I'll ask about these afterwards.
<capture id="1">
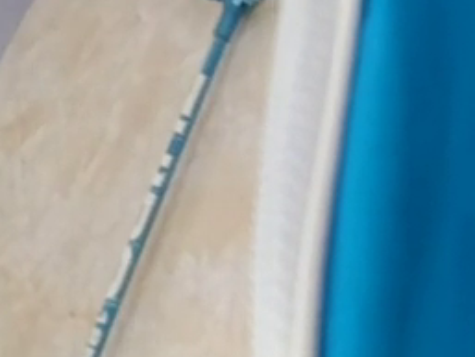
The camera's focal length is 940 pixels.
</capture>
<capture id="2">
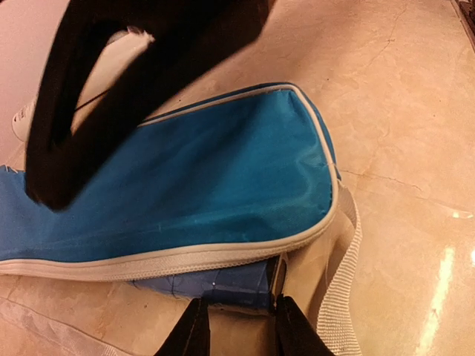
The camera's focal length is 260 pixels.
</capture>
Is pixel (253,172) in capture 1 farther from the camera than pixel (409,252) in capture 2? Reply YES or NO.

YES

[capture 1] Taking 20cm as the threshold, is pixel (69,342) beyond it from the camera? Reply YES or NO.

YES

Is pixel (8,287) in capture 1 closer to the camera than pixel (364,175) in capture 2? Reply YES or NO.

NO

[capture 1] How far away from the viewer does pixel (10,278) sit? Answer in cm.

approx. 50.6cm

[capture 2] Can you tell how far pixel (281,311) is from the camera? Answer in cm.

approx. 8.0cm

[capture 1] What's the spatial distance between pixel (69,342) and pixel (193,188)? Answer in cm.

approx. 9.8cm

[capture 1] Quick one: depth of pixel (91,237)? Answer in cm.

approx. 45.5cm

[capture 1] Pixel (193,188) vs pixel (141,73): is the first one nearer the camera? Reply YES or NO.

YES

